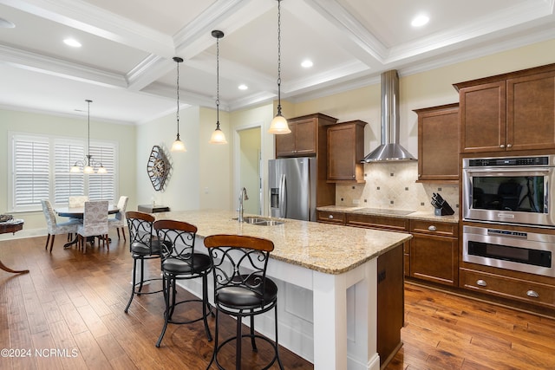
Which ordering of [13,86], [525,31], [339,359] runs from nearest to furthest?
[339,359] → [525,31] → [13,86]

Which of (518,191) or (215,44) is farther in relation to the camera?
(215,44)

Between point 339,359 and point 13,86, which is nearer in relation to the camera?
point 339,359

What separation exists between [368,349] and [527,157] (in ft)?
8.08

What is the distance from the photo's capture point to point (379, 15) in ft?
9.61

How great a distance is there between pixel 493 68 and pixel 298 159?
2710 mm

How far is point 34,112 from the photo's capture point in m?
6.44

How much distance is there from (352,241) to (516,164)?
80.7 inches

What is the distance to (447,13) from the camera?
2893 millimetres

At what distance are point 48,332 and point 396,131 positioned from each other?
448 centimetres

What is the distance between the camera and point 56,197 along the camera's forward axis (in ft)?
22.5

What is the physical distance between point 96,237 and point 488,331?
7236 mm

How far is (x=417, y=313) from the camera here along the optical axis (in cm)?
284

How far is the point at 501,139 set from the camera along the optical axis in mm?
2904

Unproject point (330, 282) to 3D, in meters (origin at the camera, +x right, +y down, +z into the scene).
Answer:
(0.29, 0.53, 1.54)

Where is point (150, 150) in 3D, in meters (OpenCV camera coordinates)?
(-3.33, -0.91, 7.44)

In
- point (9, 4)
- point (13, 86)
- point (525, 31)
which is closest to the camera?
point (9, 4)

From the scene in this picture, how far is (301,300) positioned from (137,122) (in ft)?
24.8

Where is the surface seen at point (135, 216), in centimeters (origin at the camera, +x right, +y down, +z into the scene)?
(-143, 31, 286)

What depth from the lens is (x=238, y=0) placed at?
2529 mm

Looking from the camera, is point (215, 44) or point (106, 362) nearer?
point (106, 362)

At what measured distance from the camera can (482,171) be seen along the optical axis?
118 inches

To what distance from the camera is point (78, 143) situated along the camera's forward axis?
7.11 metres
